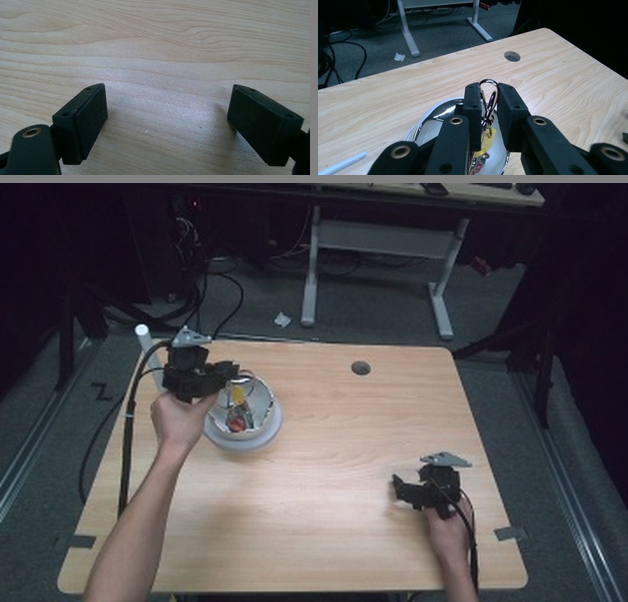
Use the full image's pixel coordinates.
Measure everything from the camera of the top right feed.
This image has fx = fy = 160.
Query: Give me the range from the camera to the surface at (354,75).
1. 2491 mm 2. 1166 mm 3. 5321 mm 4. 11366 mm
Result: 2
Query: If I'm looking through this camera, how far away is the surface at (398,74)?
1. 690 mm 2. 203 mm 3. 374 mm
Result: 3
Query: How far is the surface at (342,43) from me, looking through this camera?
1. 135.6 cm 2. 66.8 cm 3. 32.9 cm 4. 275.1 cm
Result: 1
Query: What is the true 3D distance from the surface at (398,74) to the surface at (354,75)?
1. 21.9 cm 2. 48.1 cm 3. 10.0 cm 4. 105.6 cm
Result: 4
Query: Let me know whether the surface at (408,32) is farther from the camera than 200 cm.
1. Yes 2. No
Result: 2
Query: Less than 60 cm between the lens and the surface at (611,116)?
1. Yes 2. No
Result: 1
